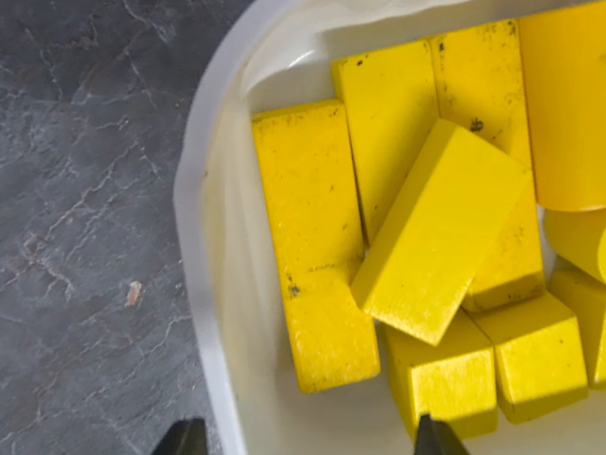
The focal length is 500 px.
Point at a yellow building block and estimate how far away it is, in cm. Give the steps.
Position in the image: (302, 139)
Edge pixels: (296, 107), (343, 383)
Size in the image = √((343 − 296)² + (383 − 107)²) = 280 px
Physical size ≈ 9.0 cm
Depth = focal length × physical size / size in the image = 500 × 9.0 / 280 = 16.1 cm
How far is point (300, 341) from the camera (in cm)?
16.7
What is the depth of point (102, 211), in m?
0.169
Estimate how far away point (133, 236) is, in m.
0.171
